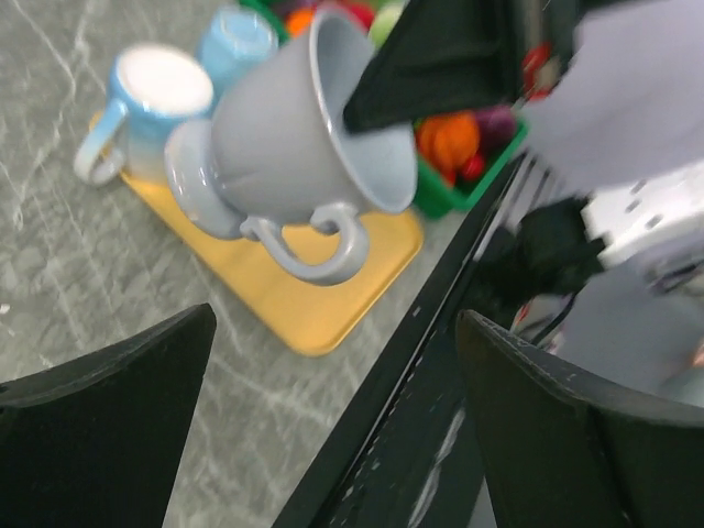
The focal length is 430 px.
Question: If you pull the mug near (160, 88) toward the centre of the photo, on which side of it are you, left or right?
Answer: right

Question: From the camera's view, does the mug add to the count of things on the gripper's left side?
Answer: yes

